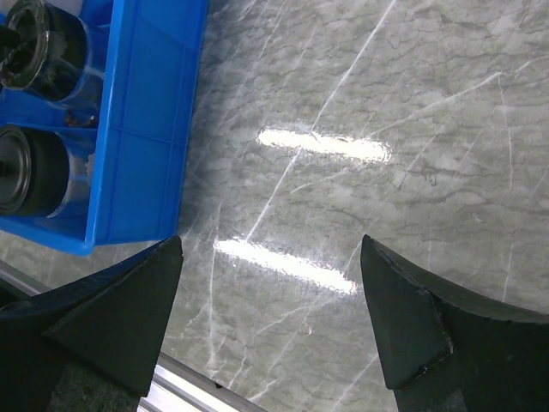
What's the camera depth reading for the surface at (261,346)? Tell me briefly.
Approximately 26.3 centimeters.
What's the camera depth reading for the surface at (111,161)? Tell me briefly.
Approximately 22.8 centimeters.
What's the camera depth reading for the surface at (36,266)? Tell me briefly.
Approximately 40.3 centimeters.
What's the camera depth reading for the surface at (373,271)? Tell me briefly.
Approximately 12.7 centimeters.
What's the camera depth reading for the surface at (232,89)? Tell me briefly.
Approximately 28.3 centimeters.
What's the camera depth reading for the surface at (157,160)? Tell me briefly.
Approximately 26.5 centimeters.
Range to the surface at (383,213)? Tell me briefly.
Depth: 22.5 centimeters.
